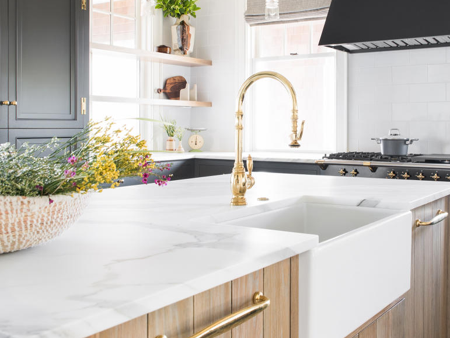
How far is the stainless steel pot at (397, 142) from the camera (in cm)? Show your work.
Endpoints: (372, 140), (418, 140)
True size: about 32.2 cm
Apparent size = 418 - 372 = 46 px
Focal length: about 570 px
Distance from the camera = focal length * true size / apparent size = 570 * 32.2 / 46 = 399.0 cm
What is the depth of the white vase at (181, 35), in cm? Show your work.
Endpoints: (183, 15), (183, 54)
True size: about 35.3 cm
Apparent size = 54 - 15 = 39 px
Distance from the camera = focal length * true size / apparent size = 570 * 35.3 / 39 = 515.9 cm
